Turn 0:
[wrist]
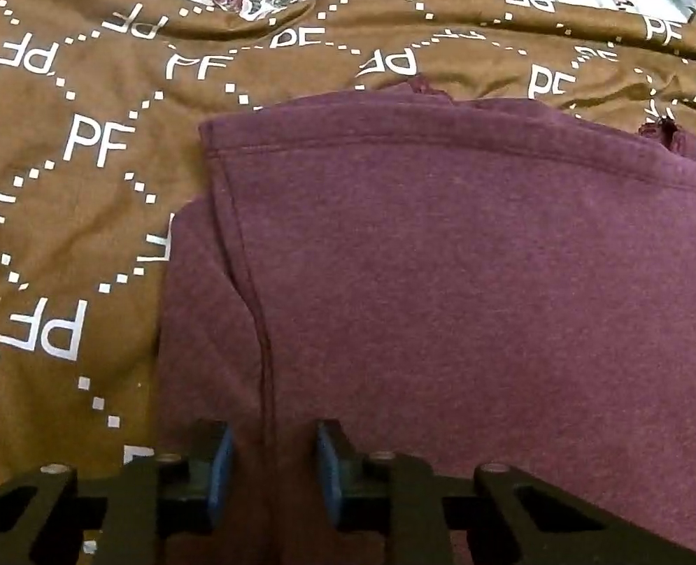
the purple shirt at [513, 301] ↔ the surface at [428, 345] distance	4.1 cm
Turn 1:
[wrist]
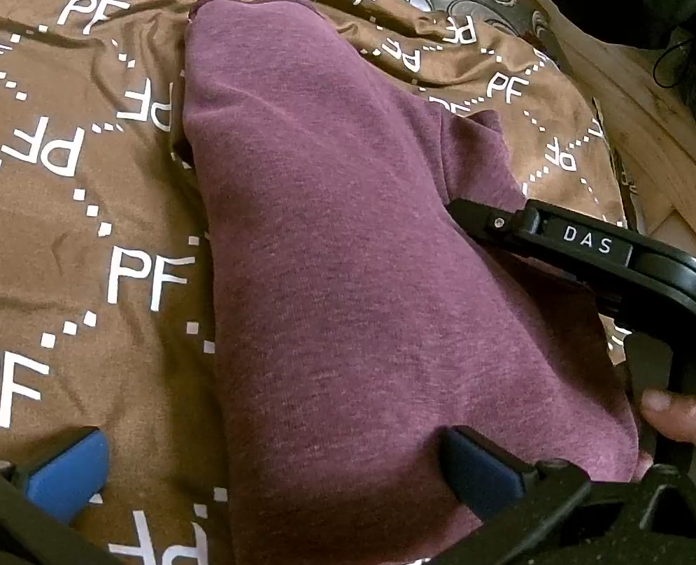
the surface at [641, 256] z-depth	17.9 cm
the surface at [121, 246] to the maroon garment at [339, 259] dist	8.3 cm
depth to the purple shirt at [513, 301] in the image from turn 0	19.5 cm
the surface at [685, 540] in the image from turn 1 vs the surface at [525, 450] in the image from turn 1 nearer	The surface at [685, 540] in the image from turn 1
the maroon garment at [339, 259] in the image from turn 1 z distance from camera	16.0 cm
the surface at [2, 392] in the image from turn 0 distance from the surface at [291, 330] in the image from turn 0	10.7 cm
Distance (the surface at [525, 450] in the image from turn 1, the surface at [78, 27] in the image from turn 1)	26.8 cm
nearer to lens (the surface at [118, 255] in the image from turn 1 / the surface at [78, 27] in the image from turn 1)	The surface at [118, 255] in the image from turn 1
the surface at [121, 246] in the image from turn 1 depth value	17.8 cm
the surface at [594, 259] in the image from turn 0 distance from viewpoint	21.3 cm
